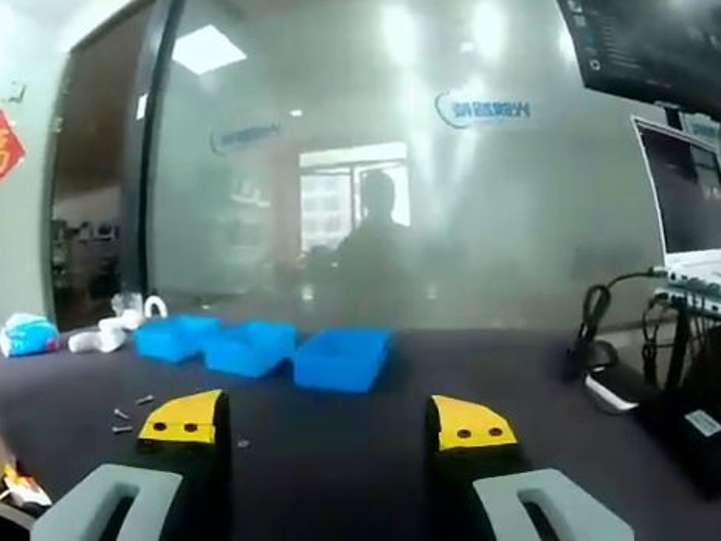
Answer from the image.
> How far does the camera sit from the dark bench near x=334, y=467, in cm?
27.0 cm
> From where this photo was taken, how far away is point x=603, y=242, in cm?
65.4 cm
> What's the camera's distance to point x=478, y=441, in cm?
7.9 cm
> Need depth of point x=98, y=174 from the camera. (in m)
1.058 m
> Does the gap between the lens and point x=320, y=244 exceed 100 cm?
Nope
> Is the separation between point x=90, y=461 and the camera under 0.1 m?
Nope
